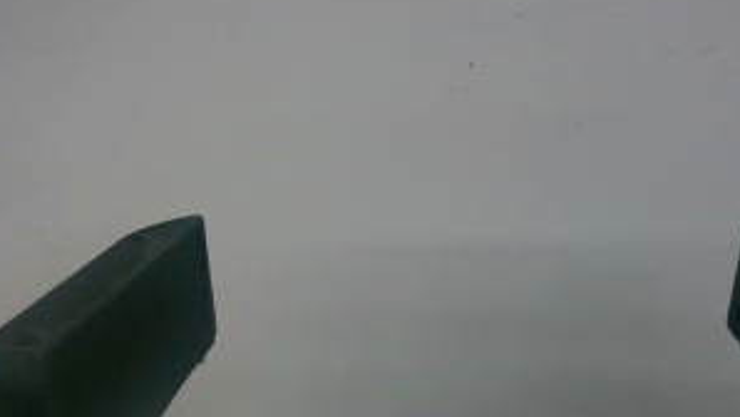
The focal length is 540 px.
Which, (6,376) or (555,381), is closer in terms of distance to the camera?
(6,376)

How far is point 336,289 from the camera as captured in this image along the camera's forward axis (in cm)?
17.9

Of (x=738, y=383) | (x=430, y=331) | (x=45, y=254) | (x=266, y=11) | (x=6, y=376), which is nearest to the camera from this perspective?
(x=6, y=376)

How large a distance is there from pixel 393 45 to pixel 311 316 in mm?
129

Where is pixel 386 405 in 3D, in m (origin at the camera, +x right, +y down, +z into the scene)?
(0.005, 0.056, 0.153)

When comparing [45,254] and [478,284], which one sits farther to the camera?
[45,254]

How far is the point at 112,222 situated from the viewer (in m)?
0.227

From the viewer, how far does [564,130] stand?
0.622 ft

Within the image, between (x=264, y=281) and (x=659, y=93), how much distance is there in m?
0.156

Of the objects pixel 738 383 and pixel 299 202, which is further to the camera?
pixel 299 202

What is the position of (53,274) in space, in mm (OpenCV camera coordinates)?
(-121, 25, 219)

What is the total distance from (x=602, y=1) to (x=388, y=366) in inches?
6.90

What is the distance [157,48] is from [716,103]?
264 mm

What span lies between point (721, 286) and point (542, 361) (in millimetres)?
55

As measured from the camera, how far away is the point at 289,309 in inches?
7.11

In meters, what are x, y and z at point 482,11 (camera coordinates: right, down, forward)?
(0.051, -0.089, 0.239)

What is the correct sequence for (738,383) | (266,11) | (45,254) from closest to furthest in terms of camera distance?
(738,383) < (45,254) < (266,11)

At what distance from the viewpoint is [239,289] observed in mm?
190

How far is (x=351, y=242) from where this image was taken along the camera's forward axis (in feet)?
0.618

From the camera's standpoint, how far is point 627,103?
7.41 inches

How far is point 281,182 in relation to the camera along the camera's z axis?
0.701 feet

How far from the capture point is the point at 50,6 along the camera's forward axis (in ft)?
1.178

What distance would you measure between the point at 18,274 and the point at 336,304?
0.136 m
